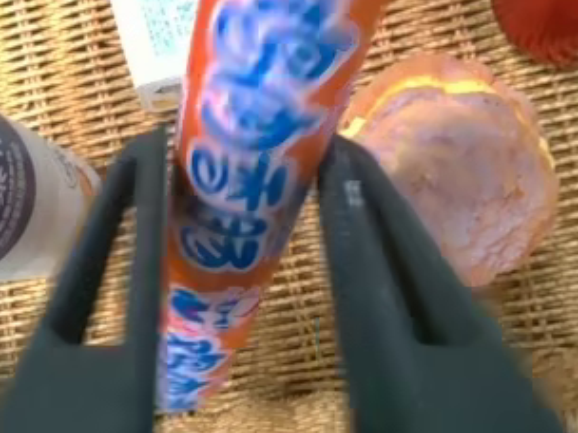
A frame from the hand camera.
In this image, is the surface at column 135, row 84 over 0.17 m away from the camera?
Yes.
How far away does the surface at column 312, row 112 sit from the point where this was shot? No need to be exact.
About 0.10 m.
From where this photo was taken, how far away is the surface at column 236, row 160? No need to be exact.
About 0.11 m.
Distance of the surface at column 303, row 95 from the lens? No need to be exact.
About 0.10 m.
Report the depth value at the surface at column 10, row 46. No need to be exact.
About 0.25 m.
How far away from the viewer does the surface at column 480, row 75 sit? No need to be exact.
About 0.21 m.
